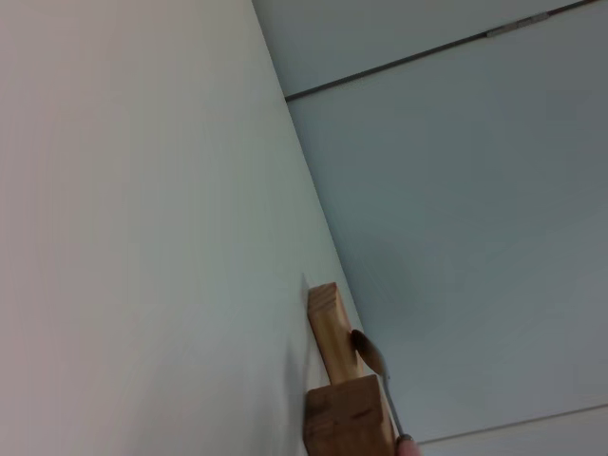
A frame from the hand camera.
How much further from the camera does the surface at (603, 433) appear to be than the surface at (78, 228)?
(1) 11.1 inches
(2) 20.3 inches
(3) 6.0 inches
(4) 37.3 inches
2

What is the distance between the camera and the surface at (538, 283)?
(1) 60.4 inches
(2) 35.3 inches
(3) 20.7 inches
3

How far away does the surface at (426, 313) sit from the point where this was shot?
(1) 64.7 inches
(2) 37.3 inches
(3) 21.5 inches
3

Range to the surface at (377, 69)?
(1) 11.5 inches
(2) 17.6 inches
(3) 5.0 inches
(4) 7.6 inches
2

